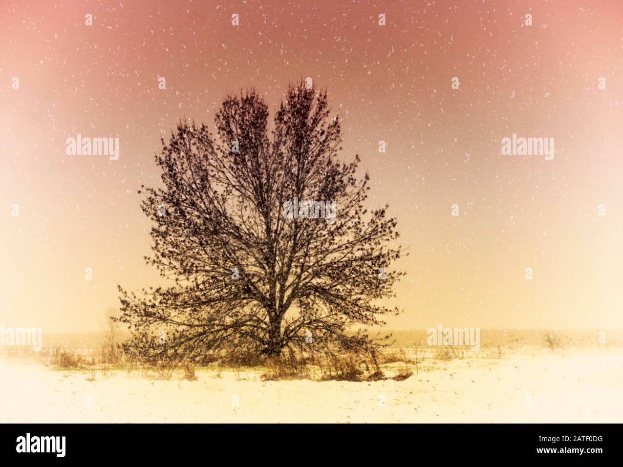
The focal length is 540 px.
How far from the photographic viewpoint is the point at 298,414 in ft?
32.6

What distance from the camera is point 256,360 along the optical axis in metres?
14.8

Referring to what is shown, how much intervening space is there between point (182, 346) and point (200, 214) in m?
3.63

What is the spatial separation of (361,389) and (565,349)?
30.7 feet

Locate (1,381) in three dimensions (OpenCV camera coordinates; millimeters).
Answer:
(-7128, 3405, 12330)

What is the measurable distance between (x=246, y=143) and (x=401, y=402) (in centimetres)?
841

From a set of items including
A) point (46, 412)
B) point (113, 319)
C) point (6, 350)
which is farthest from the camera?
point (6, 350)

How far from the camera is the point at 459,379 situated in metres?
12.4

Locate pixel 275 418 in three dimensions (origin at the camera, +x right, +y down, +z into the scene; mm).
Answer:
(-652, 3329, 9685)

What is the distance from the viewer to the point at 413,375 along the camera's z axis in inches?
508

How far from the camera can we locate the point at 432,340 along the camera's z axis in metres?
13.9

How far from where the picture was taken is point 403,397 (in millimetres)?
11118

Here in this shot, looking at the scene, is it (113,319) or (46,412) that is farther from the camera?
(113,319)

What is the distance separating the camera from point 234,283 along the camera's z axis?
579 inches

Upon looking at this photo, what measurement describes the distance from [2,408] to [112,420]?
248 centimetres

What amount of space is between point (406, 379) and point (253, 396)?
380 cm

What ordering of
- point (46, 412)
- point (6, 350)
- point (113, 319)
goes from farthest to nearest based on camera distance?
point (6, 350) > point (113, 319) > point (46, 412)

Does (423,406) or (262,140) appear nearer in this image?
(423,406)

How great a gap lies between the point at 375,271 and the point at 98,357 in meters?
8.88

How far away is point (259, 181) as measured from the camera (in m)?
15.4

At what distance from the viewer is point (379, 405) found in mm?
10522
